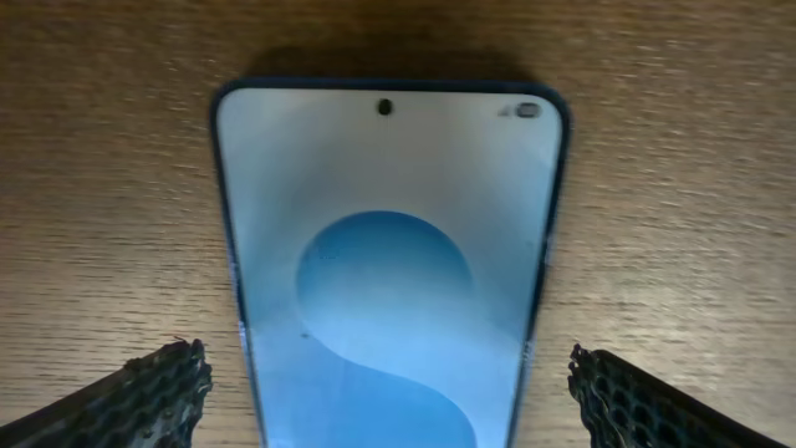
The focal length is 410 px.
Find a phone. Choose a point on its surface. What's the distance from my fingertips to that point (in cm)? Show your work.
Where the fingertips would meet: pixel (394, 368), depth ≈ 9.5 cm
Phone: pixel (391, 176), depth ≈ 8.9 cm
Ahead = object depth - fingertip depth = 8.9 - 9.5 = -0.6 cm
Right of the fingertips ≈ -0.1 cm
Down from the fingertips ≈ -4.4 cm
Straight-line distance = √(ahead² + right² + down²) = √((-0.6)² + (-0.1)² + (-4.4)²) = 4.4 cm
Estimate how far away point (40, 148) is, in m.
0.100
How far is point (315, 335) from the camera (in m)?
0.106
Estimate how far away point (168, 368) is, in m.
0.081
